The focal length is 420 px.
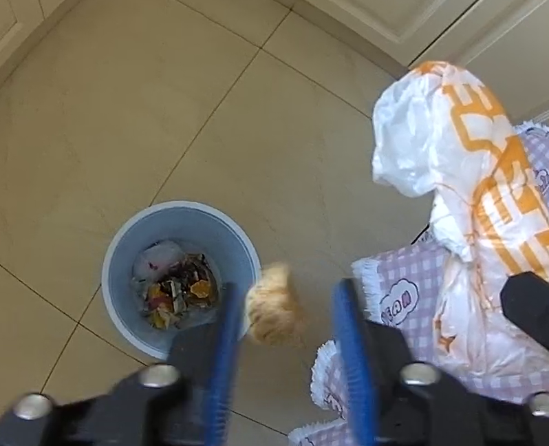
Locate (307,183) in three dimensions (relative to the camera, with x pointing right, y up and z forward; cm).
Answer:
(7.8, 9.2, 98.7)

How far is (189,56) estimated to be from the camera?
0.970 m

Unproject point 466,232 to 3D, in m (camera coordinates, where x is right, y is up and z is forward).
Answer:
(0.066, -0.004, 0.136)

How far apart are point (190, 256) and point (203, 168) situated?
208mm

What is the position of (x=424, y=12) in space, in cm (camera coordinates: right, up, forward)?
(34.5, 47.8, 84.0)

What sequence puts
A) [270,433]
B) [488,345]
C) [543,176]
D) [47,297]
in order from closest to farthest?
1. [488,345]
2. [543,176]
3. [47,297]
4. [270,433]

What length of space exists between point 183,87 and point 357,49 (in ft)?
1.609

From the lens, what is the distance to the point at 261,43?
3.369ft

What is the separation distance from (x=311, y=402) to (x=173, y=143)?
65.8cm

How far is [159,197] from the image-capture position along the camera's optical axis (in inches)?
35.13

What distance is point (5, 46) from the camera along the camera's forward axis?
716 mm

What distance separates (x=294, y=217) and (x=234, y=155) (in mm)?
195

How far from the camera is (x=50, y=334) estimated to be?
77.6 centimetres

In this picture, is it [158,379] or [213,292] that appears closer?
[158,379]

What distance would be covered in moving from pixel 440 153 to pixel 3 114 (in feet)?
3.287

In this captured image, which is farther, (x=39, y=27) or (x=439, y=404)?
(x=39, y=27)

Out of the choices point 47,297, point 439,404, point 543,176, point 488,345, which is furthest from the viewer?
point 47,297

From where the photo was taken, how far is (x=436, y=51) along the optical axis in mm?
926

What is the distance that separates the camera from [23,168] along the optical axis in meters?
0.820

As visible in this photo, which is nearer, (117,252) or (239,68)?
(117,252)

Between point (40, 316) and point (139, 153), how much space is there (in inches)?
16.51

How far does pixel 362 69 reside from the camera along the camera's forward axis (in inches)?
42.98

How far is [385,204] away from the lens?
3.381 feet
